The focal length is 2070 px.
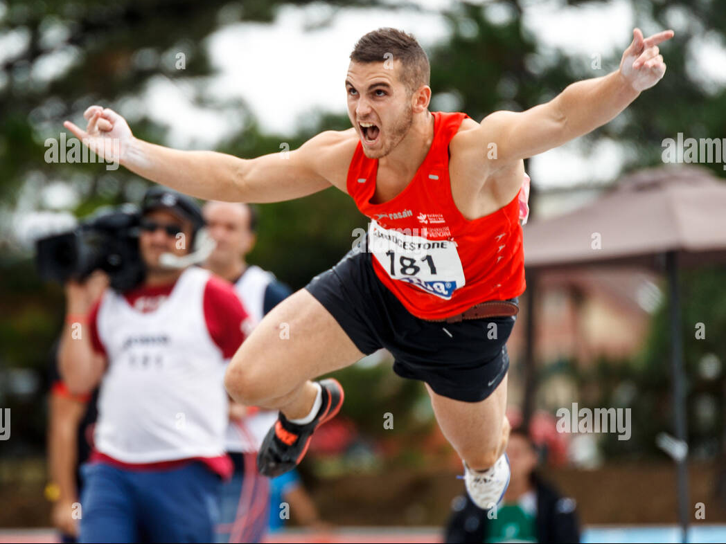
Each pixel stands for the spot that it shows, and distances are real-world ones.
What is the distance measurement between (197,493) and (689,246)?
4.60 m

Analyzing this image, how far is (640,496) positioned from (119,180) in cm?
648

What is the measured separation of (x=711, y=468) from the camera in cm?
2201

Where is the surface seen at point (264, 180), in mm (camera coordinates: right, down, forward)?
(-349, -324, 7314)

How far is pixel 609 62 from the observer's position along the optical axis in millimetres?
18834

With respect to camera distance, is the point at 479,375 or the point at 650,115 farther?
the point at 650,115

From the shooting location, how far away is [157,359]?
8.62 meters

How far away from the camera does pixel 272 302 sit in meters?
10.6

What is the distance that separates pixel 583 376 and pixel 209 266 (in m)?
13.4

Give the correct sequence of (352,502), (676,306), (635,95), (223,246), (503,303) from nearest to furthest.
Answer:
(635,95), (503,303), (223,246), (676,306), (352,502)

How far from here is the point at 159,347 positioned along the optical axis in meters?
8.63

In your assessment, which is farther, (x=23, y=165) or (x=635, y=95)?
(x=23, y=165)

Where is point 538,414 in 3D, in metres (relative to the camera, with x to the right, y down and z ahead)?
(1.93, 1.57, 22.68)

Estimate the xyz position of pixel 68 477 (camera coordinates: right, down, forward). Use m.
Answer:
(-1.52, 1.06, 10.69)

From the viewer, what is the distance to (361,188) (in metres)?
6.93

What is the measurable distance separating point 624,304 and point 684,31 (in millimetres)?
12657

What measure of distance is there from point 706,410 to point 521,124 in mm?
17204

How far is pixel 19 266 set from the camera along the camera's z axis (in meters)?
22.6

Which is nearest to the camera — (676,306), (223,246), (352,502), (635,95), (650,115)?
(635,95)

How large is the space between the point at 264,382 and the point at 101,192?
15273mm

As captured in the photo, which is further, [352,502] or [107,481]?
[352,502]

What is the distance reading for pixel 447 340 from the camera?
24.1 feet

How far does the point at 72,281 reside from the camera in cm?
940
